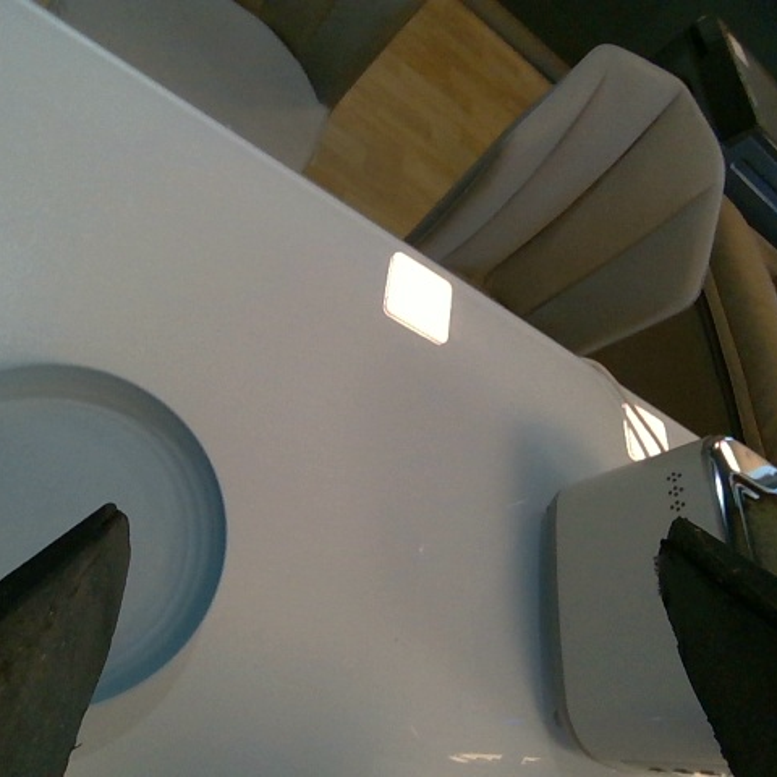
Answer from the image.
(1) From the tips of the fingers, how far forward along the approach axis is the plate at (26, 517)? (in mm)
Solution: 206mm
(2) lateral delta fingertips to the plate
(in mm)
Solution: 183mm left
